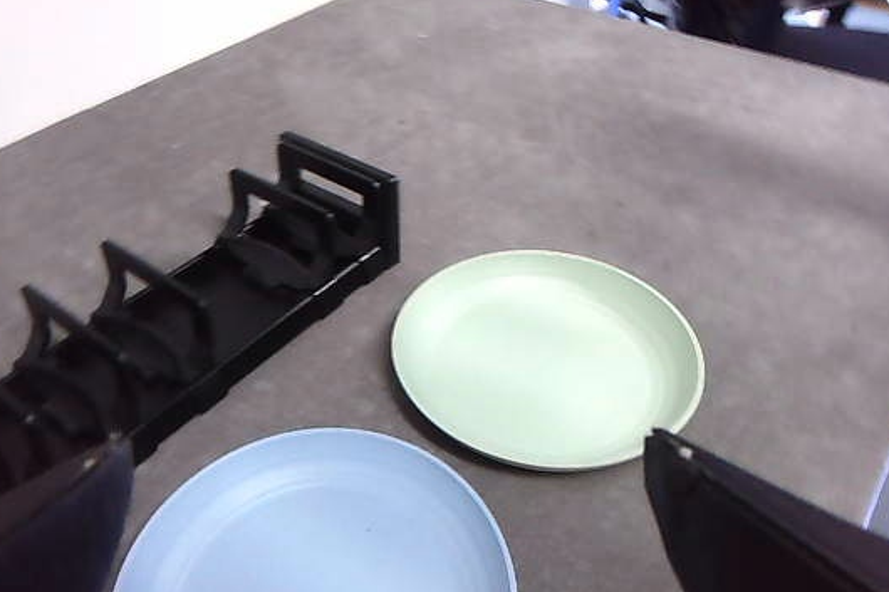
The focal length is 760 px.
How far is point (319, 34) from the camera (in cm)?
95.3
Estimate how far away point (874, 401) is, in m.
0.49
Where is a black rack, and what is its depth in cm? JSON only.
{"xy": [160, 353], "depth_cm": 50.7}
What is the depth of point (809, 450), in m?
0.46
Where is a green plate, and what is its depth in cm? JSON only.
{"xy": [547, 358], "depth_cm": 52.1}
